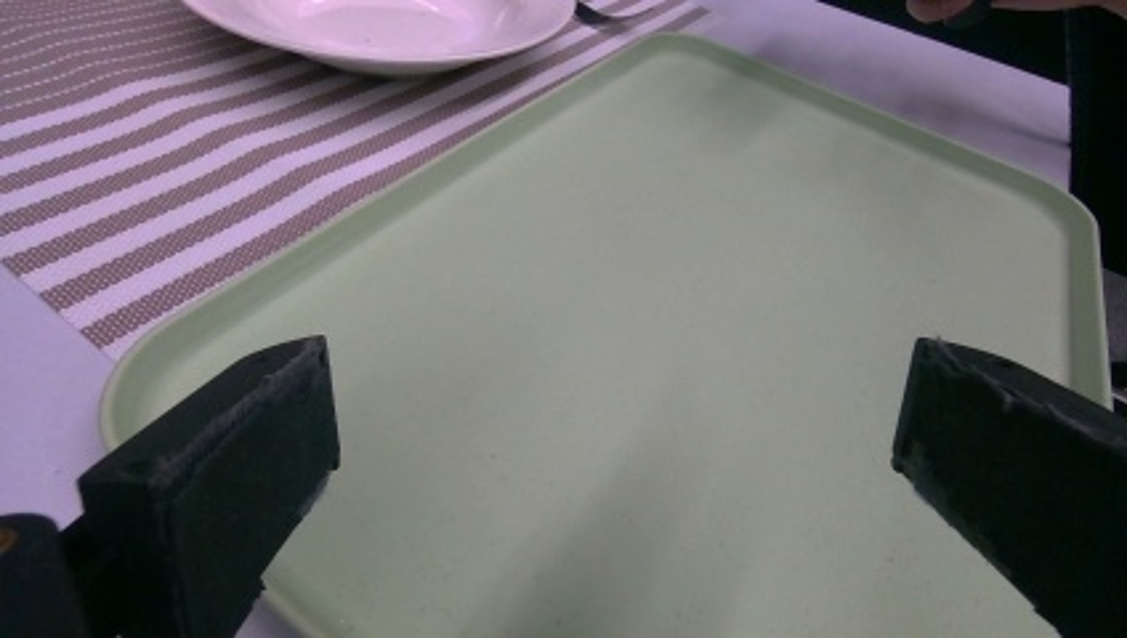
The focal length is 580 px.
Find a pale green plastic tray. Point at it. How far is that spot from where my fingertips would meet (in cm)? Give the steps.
Where the fingertips would meet: pixel (612, 357), depth ≈ 11.4 cm
Pale green plastic tray: pixel (692, 330), depth ≈ 21.8 cm
Ahead = object depth - fingertip depth = 21.8 - 11.4 = 10.4 cm
Right of the fingertips ≈ 3.9 cm
Down from the fingertips ≈ -0.3 cm
Total distance = sqrt(ahead^2 + right^2 + down^2) = sqrt(10.4^2 + 3.9^2 + (-0.3)^2) = 11.1 cm
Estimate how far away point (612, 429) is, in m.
0.184
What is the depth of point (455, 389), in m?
0.185
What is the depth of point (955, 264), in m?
0.271
